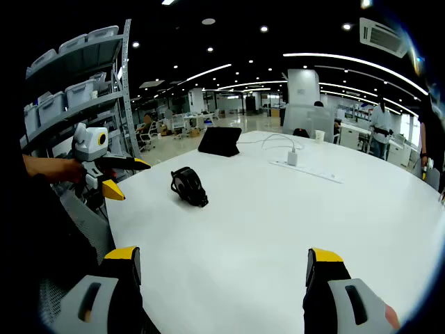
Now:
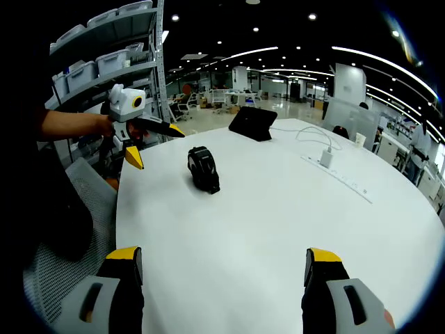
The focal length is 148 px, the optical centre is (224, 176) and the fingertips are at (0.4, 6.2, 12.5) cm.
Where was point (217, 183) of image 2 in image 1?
[205, 197]
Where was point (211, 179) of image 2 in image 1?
[199, 194]
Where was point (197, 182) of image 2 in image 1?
[187, 199]
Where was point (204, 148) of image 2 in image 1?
[187, 168]
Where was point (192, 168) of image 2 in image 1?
[179, 188]
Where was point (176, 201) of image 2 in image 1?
[170, 219]
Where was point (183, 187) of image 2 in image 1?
[173, 206]
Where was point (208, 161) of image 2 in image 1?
[195, 178]
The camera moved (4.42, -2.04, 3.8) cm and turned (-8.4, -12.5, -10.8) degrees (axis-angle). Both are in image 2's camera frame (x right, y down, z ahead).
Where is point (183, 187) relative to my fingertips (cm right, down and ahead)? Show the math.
Match in image 1: (173, 206)
Lens distortion: too large to triangulate
Estimated depth ~ 35.5 cm
Right of the camera ~ -10.0 cm
Down from the camera ~ 2.7 cm
From the fingertips = (right, down, depth) - fingertips = (-10.0, 2.7, 35.5) - (0.4, 6.2, 12.5) = (-10.4, -3.5, 23.0) cm
Between the fingers? no
